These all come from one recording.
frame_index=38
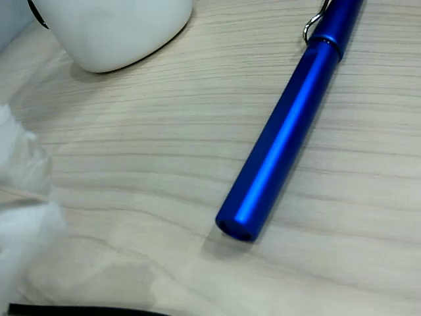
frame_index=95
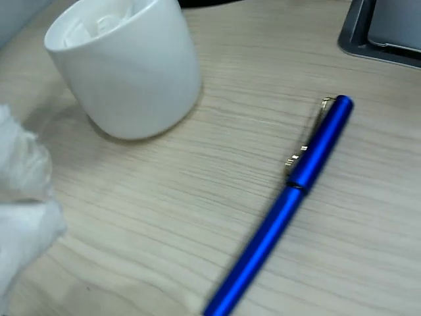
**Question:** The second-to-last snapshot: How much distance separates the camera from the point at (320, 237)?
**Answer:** 8.7 centimetres

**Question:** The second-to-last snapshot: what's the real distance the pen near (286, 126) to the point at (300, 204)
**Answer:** 2.0 centimetres

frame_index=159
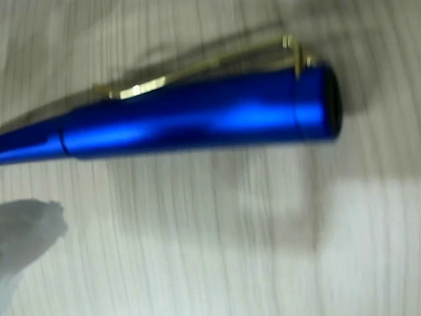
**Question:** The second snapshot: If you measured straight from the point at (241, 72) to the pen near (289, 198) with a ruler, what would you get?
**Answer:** 10.2 centimetres

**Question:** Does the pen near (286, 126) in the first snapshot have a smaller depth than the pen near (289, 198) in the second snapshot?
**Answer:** yes

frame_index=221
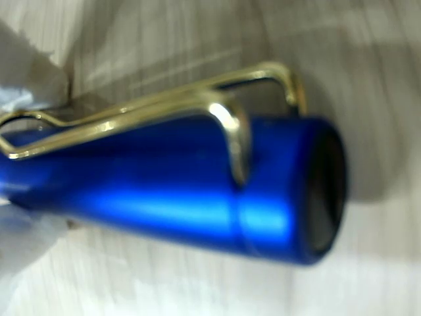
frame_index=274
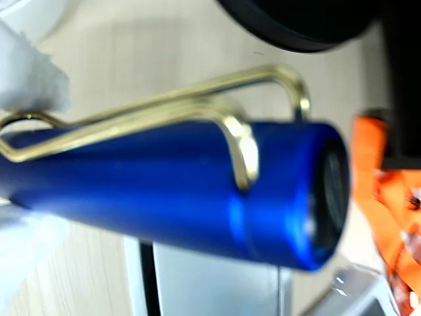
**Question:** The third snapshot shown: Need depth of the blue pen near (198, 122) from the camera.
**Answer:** 6.6 centimetres

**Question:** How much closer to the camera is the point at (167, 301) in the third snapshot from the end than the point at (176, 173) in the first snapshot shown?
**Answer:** 3.2 centimetres

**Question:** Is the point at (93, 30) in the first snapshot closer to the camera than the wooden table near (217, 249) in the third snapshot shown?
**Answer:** no

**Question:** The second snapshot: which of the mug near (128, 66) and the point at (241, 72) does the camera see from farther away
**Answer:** the point at (241, 72)

